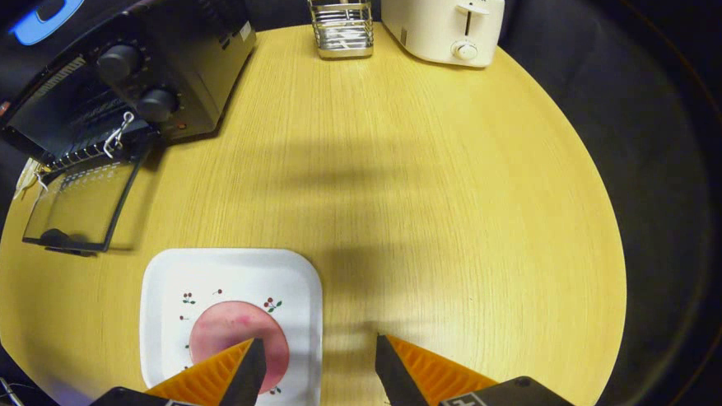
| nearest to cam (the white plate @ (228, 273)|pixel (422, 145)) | The white plate @ (228, 273). |
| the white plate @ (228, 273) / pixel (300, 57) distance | 34 centimeters. |
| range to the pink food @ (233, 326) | 16 centimeters. |
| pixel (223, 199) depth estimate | 21 centimeters. |
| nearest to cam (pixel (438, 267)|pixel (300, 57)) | Pixel (438, 267). |
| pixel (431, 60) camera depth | 31 centimeters. |
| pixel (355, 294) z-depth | 18 centimeters. |
